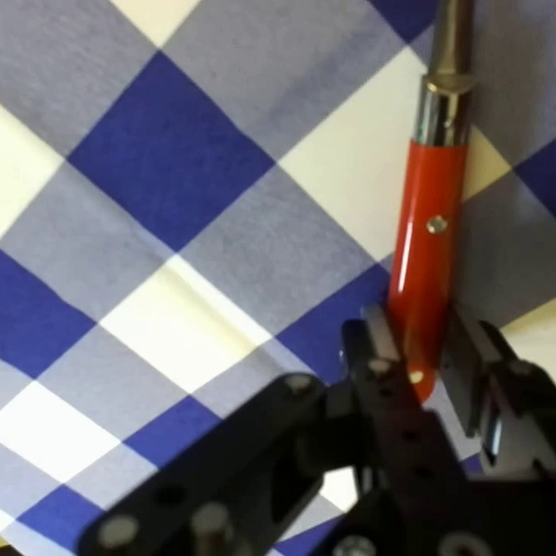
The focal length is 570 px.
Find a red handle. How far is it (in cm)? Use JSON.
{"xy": [435, 167], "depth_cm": 13.8}
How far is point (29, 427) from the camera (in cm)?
22.7
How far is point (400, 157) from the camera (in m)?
0.149
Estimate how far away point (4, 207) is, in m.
0.172
